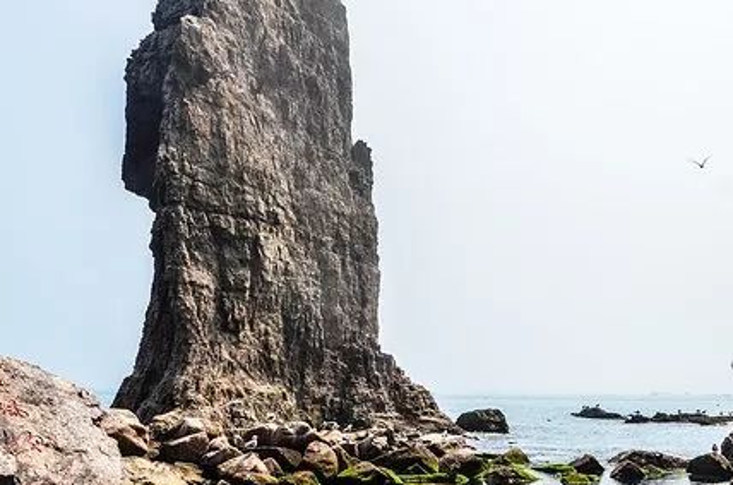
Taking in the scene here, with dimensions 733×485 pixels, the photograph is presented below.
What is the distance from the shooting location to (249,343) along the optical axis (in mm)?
51170

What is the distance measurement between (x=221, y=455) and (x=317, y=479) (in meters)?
4.58

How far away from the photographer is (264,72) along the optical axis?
59.2 meters

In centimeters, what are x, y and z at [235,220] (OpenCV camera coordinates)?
(-811, -137, 5177)

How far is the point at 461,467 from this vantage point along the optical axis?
128ft

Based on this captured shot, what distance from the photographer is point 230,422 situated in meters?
45.6

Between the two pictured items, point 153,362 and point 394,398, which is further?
point 394,398

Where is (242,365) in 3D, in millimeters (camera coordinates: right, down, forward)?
(-7331, 7231, 49740)

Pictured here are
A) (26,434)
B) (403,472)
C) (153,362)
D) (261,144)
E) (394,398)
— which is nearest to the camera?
(26,434)

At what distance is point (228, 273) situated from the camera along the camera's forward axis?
166 ft

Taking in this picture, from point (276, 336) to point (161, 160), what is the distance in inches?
550

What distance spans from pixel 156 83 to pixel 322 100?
1469cm

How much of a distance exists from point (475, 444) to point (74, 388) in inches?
1811

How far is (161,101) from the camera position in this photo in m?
55.7

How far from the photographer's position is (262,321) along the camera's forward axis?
53.1m

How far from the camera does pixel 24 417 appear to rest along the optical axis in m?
20.1

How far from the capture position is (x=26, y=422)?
65.4ft

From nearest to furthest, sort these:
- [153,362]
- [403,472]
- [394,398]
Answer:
[403,472], [153,362], [394,398]

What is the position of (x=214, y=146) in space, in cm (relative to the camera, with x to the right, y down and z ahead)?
(-926, -585, 5077)

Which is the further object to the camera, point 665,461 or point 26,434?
point 665,461

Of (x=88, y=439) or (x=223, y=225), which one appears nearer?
(x=88, y=439)

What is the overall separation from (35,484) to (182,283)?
2872 cm

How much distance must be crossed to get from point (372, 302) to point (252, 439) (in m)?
33.3
